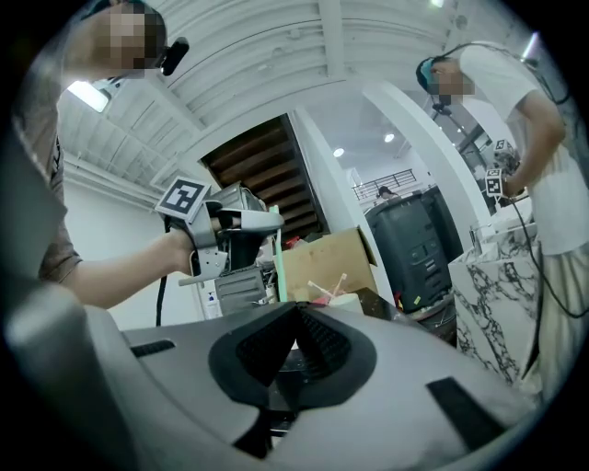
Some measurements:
[INFO] greater camera distance (point column 301, row 178, point column 266, row 270): Point column 301, row 178.
[INFO] point column 269, row 169 depth value: 6.2 feet.
[INFO] nearer the camera, point column 317, row 129 or point column 297, row 123: Point column 317, row 129.
[INFO] more distant: point column 318, row 107 or point column 253, row 155: Point column 318, row 107.
[INFO] Distance (point column 317, row 129, point column 266, row 270): 4.4 feet.
[INFO] point column 301, row 178 to point column 269, row 169 straight line: 1.6 feet.
